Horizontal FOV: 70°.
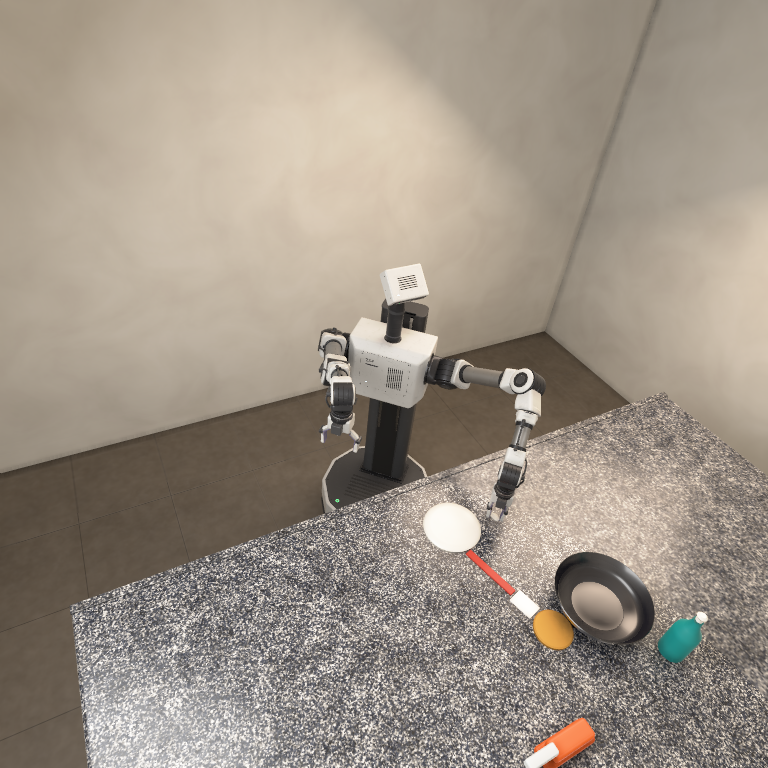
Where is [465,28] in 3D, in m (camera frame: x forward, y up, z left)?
(2.668, 1.718, -0.394)

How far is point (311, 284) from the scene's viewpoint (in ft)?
10.40

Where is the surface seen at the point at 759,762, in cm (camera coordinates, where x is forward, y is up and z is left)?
(143.6, -98.5, -97.7)

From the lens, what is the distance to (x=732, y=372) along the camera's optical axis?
3200mm

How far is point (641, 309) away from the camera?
364.8 cm

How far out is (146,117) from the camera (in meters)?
2.28

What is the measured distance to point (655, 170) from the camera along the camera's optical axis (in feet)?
10.90

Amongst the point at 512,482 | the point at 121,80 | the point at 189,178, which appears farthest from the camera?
the point at 189,178

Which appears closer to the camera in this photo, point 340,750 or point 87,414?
point 340,750

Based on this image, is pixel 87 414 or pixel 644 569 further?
pixel 87 414

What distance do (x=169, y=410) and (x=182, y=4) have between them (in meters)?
2.03

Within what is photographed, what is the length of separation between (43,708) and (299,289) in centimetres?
223.4

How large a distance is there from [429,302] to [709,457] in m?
1.96

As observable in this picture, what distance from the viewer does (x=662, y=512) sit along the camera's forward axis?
2040 millimetres

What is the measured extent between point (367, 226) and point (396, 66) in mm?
801

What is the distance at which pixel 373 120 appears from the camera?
2738 mm

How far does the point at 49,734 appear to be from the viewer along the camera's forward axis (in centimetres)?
210.4

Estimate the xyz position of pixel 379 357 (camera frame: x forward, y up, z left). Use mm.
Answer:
(2153, 103, 18)

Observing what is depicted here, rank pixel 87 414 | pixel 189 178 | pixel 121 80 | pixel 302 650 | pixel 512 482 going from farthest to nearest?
pixel 87 414 → pixel 189 178 → pixel 121 80 → pixel 512 482 → pixel 302 650

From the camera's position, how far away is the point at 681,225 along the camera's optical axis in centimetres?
326.1

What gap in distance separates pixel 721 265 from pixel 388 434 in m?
2.13

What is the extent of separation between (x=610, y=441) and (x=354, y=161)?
183.7 cm

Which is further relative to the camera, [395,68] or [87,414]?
[87,414]
